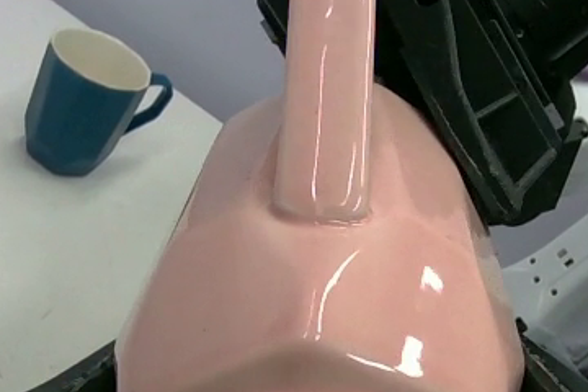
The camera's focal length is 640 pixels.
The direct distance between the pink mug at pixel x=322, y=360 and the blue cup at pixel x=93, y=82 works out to 48.5 centimetres.
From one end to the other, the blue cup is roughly 12.5 centimetres.
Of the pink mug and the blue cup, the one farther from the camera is the blue cup.
